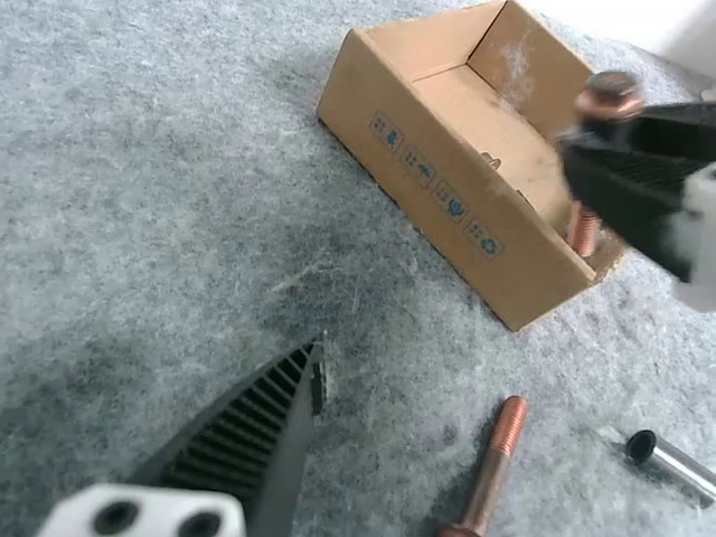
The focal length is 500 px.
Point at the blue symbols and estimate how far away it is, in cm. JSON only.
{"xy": [455, 208], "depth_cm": 22.8}
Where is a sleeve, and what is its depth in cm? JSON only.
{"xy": [670, 461], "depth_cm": 21.5}
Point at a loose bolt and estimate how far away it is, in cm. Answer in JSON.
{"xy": [491, 470], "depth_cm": 18.8}
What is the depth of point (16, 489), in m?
0.138
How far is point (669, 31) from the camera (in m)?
0.509
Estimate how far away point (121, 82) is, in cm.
23.1
